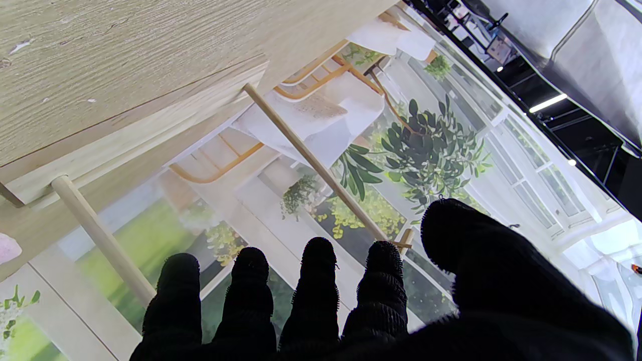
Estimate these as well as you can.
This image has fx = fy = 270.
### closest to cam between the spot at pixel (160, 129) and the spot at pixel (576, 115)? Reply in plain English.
Between the spot at pixel (576, 115) and the spot at pixel (160, 129), the nearer to the camera turns out to be the spot at pixel (160, 129).

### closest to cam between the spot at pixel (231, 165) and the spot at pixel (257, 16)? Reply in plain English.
Between the spot at pixel (257, 16) and the spot at pixel (231, 165), the nearer to the camera turns out to be the spot at pixel (257, 16).

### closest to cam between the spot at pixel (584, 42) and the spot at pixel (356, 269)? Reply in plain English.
Between the spot at pixel (356, 269) and the spot at pixel (584, 42), the nearer to the camera turns out to be the spot at pixel (356, 269).

